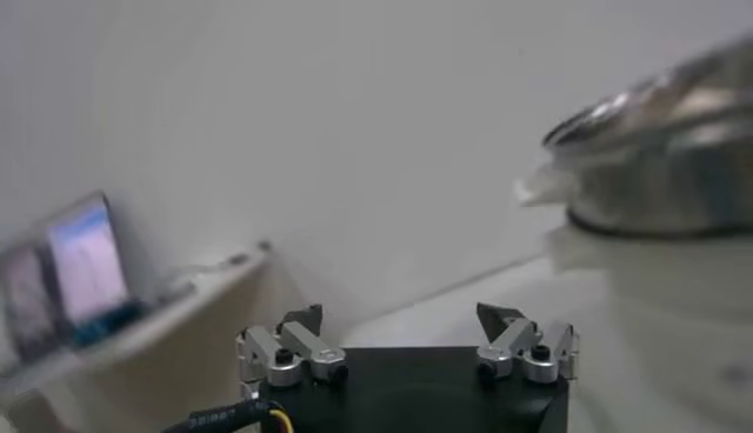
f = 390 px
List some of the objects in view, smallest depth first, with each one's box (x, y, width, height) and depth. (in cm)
- silver metal pot: [519, 35, 234, 202], 21.0 cm
- computer monitor: [47, 194, 85, 134], 81.1 cm
- computer monitor: [0, 238, 66, 131], 85.3 cm

